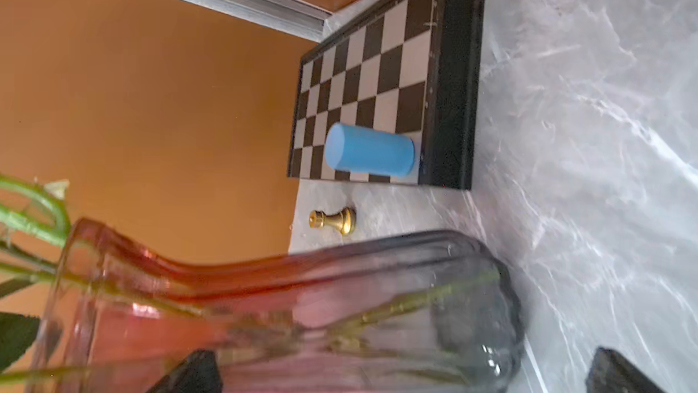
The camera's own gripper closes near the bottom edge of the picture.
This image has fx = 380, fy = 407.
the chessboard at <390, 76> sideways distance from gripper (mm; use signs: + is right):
-13
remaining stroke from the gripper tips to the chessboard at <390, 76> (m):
0.252
